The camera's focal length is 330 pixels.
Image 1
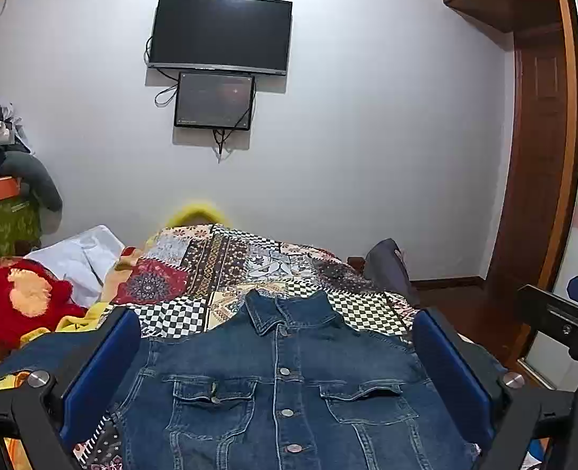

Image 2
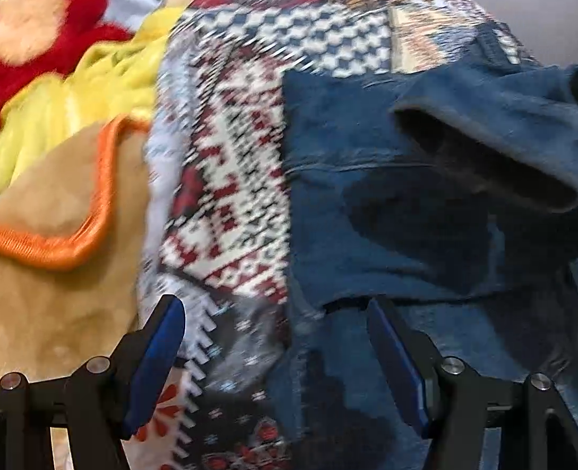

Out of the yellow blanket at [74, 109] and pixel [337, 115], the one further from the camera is pixel [337, 115].
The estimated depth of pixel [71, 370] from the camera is 0.13m.
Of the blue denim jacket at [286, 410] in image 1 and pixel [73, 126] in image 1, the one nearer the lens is the blue denim jacket at [286, 410] in image 1.
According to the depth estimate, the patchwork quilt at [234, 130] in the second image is 0.22m from the camera.
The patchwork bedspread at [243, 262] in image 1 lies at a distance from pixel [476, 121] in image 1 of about 2.01m.
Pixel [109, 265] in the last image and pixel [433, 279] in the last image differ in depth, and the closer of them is pixel [109, 265] in the last image.
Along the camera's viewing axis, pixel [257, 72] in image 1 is 1.57m out.
